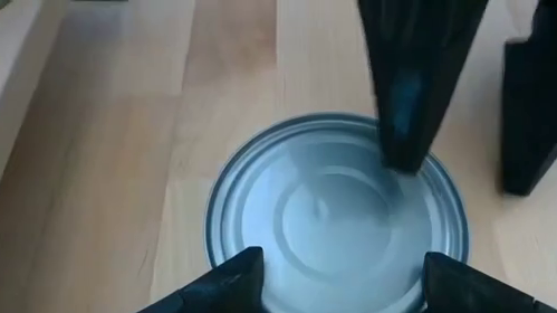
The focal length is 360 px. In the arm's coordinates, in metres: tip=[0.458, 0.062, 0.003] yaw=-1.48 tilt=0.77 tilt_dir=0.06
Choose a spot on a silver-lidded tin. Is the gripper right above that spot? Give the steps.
Silver-lidded tin: at (338, 228)
Where the gripper would land: (343, 269)
Offset right in the picture ≈ -0.001 m
Offset up in the picture ≈ 0.011 m
Picture right, in the arm's axes = (cos(yaw), sin(yaw)) = (cos(-1.48), sin(-1.48)) = (0.091, -0.996)
Picture up, in the arm's axes = (-sin(yaw), cos(yaw)) = (0.996, 0.091)
Move = offset right × picture right + offset up × picture up = -0.001 × (0.091, -0.996) + 0.011 × (0.996, 0.091) = (0.011, 0.002) m
Goal = tip + move = (0.458, 0.062) + (0.011, 0.002) = (0.469, 0.064) m
Distance to move = √(0.011² + 0.002²) = 0.011 m
Lined up (within 0.02 m)? 0.011 < 0.02, so yes
